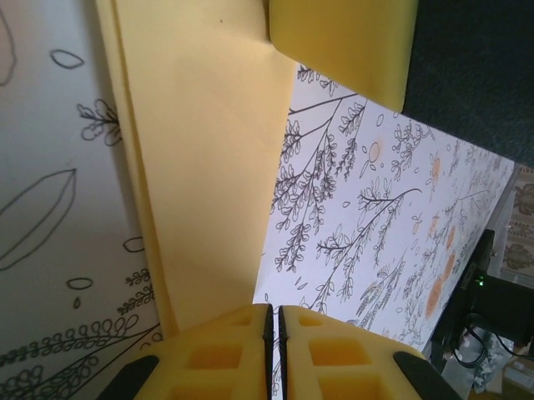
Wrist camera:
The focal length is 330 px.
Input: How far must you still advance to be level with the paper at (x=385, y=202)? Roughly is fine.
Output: It's 8cm.
